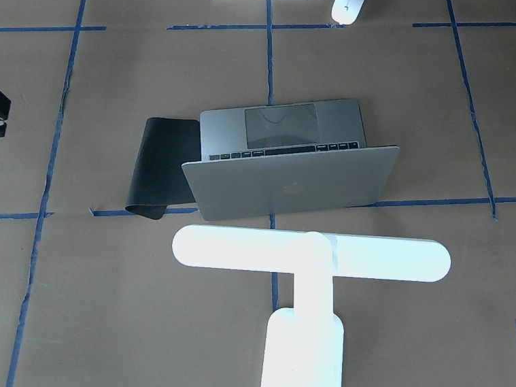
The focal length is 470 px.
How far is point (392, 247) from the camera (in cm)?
46.8
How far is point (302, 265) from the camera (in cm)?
46.2
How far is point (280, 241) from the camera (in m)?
0.466
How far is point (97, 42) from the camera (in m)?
0.963
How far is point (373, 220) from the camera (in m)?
0.837
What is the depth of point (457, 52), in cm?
99.4
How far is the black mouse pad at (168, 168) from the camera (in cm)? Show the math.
Actual size ≈ 19.9 cm
Opposite edges: (156, 220), (181, 117)
Size in pixels = √((181 − 156)² + (220 − 117)²) = 106 px
Distance = focal length × actual size / size in pixels = 470 × 19.9 / 106 = 88.2 cm
